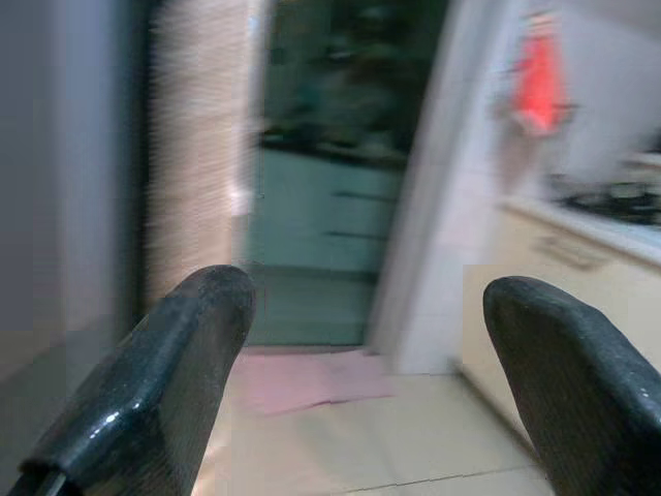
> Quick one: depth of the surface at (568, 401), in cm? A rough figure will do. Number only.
7
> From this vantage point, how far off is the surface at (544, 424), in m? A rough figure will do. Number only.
0.07
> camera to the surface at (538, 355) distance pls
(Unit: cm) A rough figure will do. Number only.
8
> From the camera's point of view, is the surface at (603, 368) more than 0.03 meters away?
yep
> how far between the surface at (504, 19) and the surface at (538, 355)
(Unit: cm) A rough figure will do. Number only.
113
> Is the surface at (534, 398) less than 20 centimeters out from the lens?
yep
